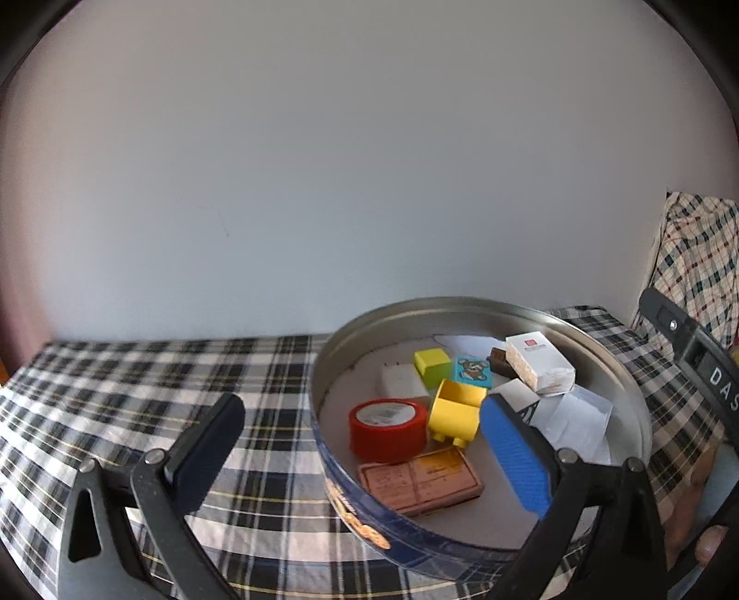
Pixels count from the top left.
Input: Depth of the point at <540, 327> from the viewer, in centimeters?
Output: around 27.5 centimeters
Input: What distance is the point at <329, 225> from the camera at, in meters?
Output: around 0.321 meters
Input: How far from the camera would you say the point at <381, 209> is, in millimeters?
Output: around 318 millimeters
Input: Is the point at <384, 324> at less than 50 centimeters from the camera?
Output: yes
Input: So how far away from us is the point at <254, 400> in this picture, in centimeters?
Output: around 25.7 centimeters
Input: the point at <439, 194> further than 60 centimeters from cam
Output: no
